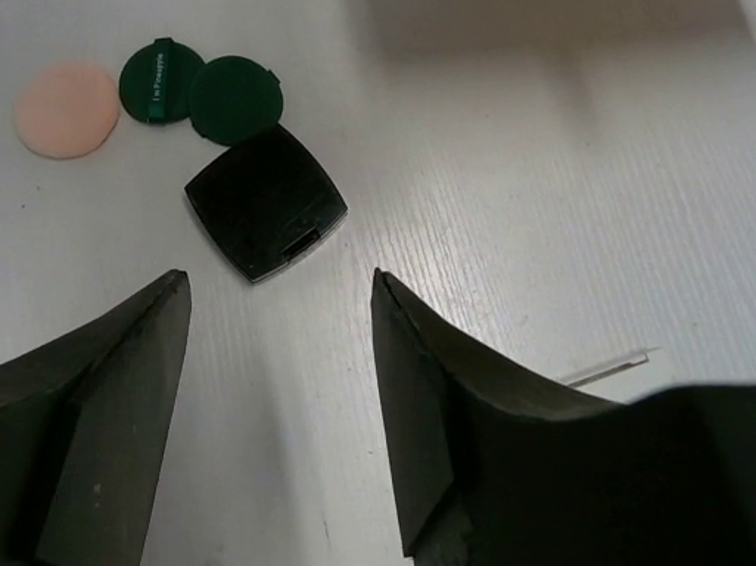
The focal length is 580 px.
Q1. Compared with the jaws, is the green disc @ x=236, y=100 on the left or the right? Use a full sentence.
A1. With the gripper as reference, the green disc @ x=236, y=100 sits to the left.

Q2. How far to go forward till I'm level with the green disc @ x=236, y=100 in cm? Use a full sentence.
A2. Counting only the direction the gripper points, the green disc @ x=236, y=100 is ahead of the jaw tips by 17.5 cm.

